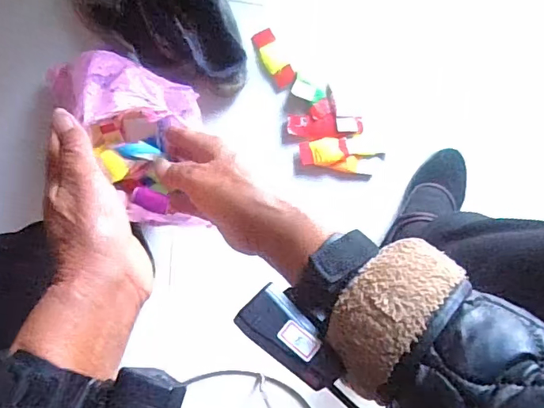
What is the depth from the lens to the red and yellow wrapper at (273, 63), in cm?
64.3
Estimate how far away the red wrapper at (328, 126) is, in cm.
65.7
